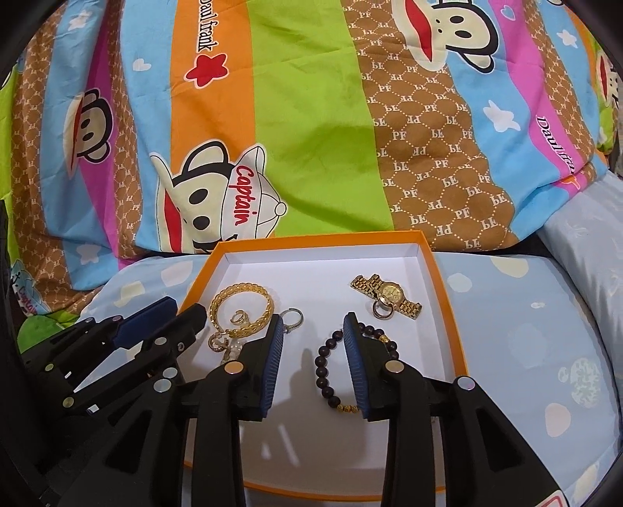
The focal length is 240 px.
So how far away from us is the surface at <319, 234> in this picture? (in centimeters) ~22.5 cm.
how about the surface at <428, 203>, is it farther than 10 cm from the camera Yes.
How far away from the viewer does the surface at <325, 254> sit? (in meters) ~0.232 m.
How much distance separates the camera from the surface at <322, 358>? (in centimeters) ~15.8 cm.
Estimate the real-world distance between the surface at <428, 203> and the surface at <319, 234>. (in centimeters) ~13.3 cm.
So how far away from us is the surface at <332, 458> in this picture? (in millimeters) ~108 mm.
